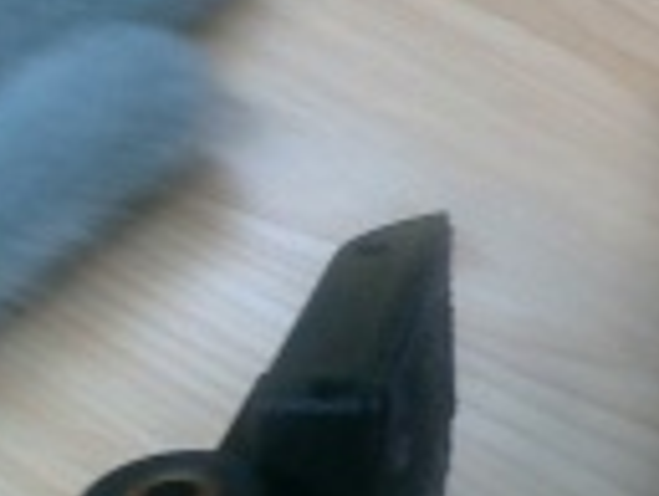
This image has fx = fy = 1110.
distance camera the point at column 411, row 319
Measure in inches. I'd estimate 3.4 inches.
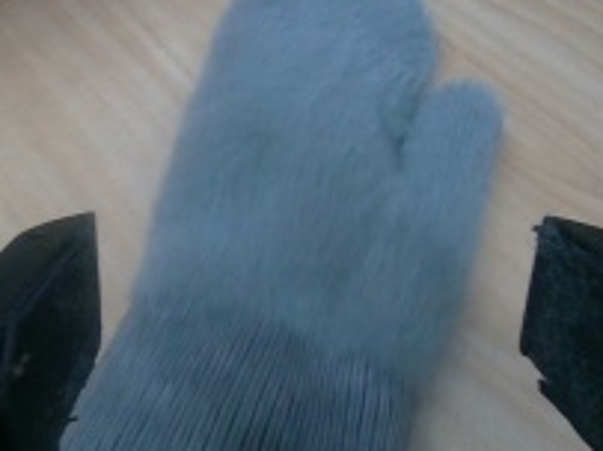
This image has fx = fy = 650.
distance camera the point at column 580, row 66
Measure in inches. I'd estimate 10.4 inches.
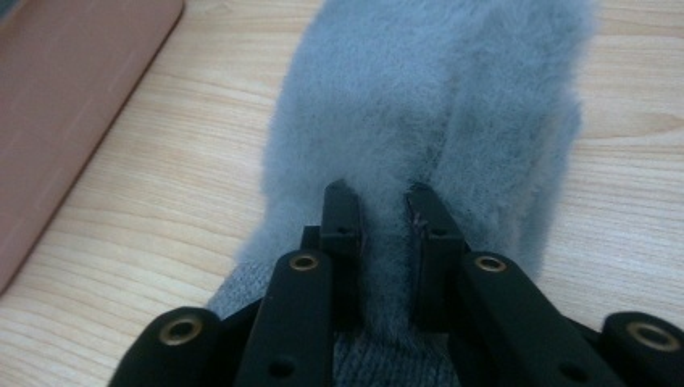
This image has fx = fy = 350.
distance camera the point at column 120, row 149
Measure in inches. I'd estimate 8.2 inches.
